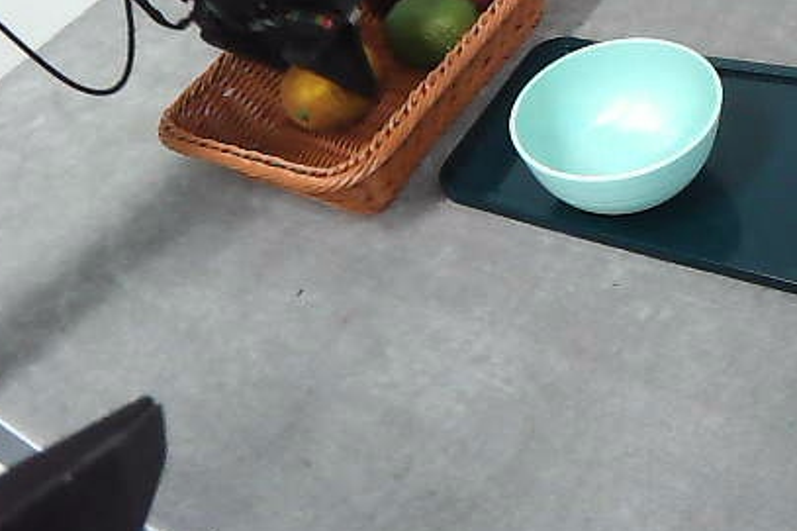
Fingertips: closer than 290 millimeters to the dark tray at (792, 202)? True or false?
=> false
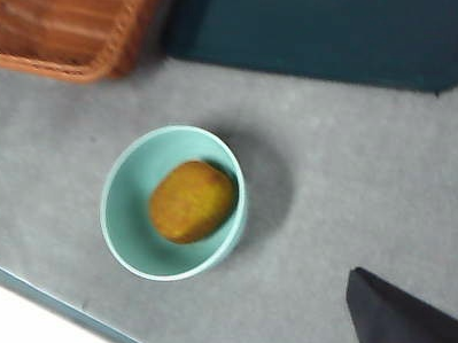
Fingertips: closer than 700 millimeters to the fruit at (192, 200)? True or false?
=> true
